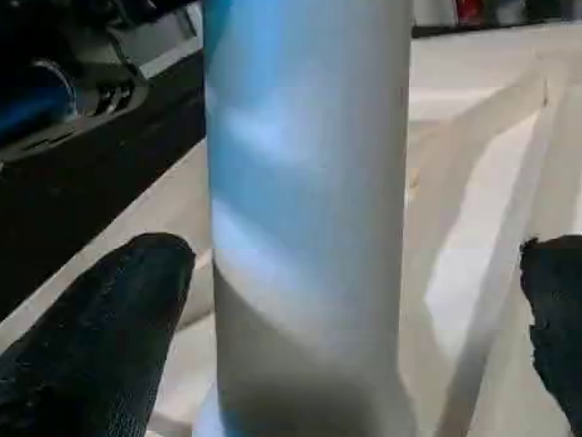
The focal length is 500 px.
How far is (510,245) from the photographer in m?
0.282

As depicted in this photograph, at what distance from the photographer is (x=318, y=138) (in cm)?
8.3

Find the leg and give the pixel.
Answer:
[306, 159]

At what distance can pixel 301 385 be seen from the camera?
0.096m

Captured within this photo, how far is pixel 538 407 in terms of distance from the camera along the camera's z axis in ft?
0.632

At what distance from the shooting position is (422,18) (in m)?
0.642

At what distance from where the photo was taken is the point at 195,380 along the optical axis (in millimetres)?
276

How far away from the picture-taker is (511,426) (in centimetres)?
19.1

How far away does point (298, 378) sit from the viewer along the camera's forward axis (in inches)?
3.75
